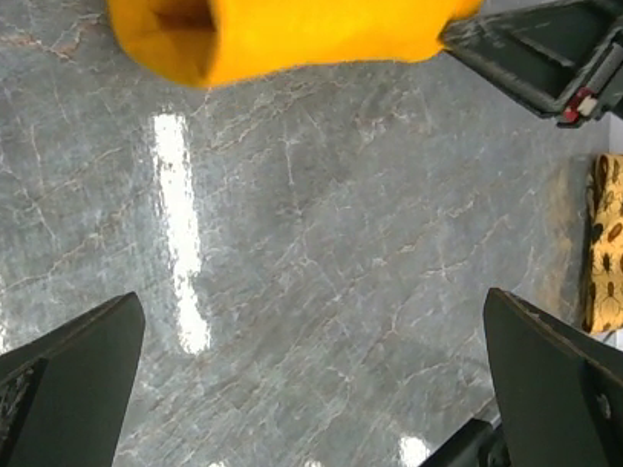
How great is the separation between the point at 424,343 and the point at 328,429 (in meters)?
0.11

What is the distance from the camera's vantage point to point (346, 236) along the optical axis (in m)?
0.35

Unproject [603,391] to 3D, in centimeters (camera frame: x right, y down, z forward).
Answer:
(4.4, 2.3, 8.8)

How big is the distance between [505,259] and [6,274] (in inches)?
16.29

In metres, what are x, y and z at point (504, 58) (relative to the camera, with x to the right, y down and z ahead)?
(0.111, -0.100, 0.342)

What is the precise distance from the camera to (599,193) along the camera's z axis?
0.66 m

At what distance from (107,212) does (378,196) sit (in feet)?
0.59

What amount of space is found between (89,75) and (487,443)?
1.448 feet

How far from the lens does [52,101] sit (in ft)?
0.70

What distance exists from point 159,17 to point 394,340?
0.26 m

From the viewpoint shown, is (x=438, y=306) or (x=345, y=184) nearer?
(x=345, y=184)

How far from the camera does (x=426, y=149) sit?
404 mm

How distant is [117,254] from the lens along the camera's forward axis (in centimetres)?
23.8

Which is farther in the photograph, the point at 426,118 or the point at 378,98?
the point at 426,118

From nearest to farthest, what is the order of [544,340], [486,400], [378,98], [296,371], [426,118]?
1. [544,340]
2. [296,371]
3. [378,98]
4. [426,118]
5. [486,400]

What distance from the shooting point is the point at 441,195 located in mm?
424

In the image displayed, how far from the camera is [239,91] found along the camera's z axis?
0.28 metres

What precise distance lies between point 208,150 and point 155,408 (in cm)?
11.4

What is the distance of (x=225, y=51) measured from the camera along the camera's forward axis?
0.650 feet

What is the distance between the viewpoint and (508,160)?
1.653ft

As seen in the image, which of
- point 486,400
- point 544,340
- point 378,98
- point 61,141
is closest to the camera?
point 544,340

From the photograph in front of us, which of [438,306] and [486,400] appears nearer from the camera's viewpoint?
[438,306]

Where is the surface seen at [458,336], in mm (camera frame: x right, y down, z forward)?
(114, 80, 465)
